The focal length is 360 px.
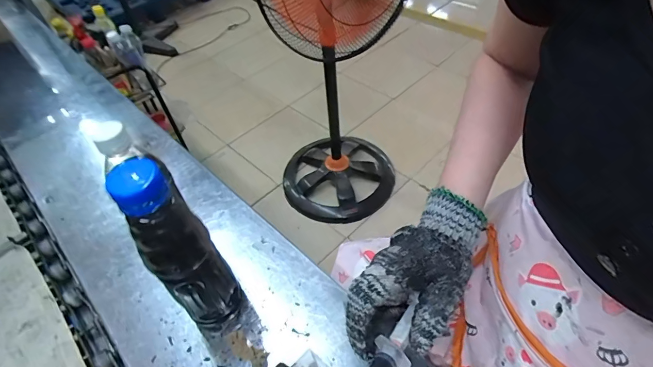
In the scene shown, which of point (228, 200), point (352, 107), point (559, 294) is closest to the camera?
point (559, 294)

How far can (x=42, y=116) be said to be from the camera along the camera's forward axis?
77.2 cm

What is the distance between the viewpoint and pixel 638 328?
0.778 feet

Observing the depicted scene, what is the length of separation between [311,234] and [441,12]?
5.819 ft

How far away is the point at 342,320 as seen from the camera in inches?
15.98

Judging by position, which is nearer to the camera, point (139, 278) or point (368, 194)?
point (139, 278)

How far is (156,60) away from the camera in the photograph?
86.85 inches

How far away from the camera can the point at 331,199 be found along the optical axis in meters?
1.397

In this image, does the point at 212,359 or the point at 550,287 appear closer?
the point at 550,287

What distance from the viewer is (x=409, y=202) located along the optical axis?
1.415 m

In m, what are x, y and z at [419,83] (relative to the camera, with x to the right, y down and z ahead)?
(0.484, -0.525, 1.881)

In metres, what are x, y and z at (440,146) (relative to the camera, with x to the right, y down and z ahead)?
(0.494, -0.163, 1.563)

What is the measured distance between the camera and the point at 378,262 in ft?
1.005

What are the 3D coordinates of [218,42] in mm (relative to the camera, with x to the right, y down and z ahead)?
(-715, -936, 2377)

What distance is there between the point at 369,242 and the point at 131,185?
1.033ft

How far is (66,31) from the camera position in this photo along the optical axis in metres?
1.180

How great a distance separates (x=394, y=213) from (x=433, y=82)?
889 mm

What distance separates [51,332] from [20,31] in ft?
3.215

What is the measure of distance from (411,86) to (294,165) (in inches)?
30.43

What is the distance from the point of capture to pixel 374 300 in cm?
28.6

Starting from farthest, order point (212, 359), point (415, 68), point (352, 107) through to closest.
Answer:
point (415, 68) → point (352, 107) → point (212, 359)

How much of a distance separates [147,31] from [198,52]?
17.56 inches

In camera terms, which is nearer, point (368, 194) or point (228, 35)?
point (368, 194)
